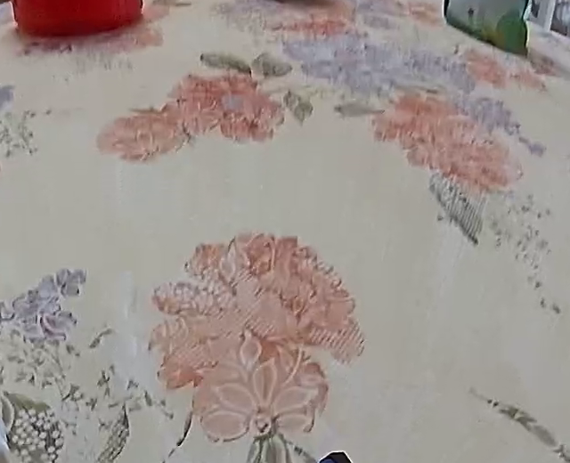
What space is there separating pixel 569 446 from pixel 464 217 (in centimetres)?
15.0

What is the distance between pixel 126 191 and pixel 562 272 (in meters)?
0.254

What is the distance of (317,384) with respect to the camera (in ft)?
0.683

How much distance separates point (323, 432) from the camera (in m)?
0.192

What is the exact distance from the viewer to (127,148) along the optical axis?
12.95 inches

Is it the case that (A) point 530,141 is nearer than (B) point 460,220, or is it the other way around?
(B) point 460,220

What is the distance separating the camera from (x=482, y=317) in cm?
25.4

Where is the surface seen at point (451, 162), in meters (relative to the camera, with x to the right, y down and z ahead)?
(0.117, -0.049, 0.367)

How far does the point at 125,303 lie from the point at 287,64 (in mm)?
308

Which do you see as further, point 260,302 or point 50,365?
point 260,302

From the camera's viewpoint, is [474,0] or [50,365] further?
[474,0]

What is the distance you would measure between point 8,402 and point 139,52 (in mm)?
365

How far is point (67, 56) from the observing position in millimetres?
450

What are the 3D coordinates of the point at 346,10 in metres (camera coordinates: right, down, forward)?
(0.090, -0.272, 0.644)

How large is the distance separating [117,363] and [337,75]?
33.9cm

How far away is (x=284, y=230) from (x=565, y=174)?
10.06 inches

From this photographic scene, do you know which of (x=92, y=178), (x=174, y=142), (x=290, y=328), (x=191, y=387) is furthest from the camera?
(x=174, y=142)

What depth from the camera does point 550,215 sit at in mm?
339

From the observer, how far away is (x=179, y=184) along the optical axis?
11.89 inches

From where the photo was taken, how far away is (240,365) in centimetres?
21.0

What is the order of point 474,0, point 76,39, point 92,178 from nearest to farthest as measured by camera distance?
1. point 92,178
2. point 76,39
3. point 474,0

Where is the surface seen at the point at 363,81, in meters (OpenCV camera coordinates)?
(0.072, -0.127, 0.457)

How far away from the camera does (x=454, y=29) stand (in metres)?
0.653
